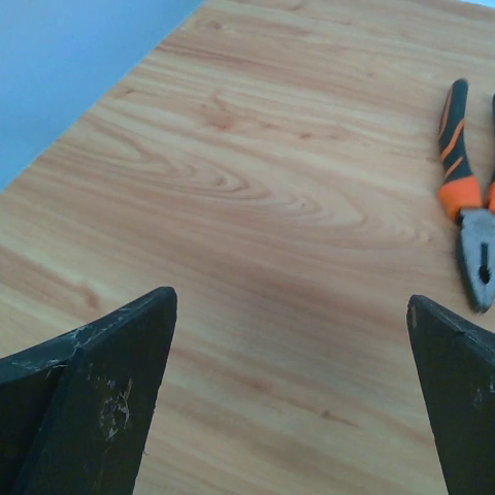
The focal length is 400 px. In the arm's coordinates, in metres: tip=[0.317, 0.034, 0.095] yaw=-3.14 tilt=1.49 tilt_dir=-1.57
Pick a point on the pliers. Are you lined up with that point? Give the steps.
Pliers: pixel (486, 222)
Where the gripper would land, going straight down: (292, 372)
Offset right in the picture ≈ 0.118 m
Offset up in the picture ≈ 0.090 m
Picture right, in the arm's axes = (cos(yaw), sin(yaw)) = (cos(-3.14), sin(-3.14)) = (-1.000, -0.002)
Picture up, in the arm's axes = (-sin(yaw), cos(yaw)) = (0.002, -1.000)
Move = offset right × picture right + offset up × picture up = 0.118 × (-1.000, -0.002) + 0.090 × (0.002, -1.000) = (-0.118, -0.090) m
Target = tip + move = (0.317, 0.034) + (-0.118, -0.090) = (0.199, -0.056) m
Distance to move = √((-0.118)² + (-0.090)²) = 0.148 m
Lined up (within 0.02 m)? 0.148 ≥ 0.02, so no
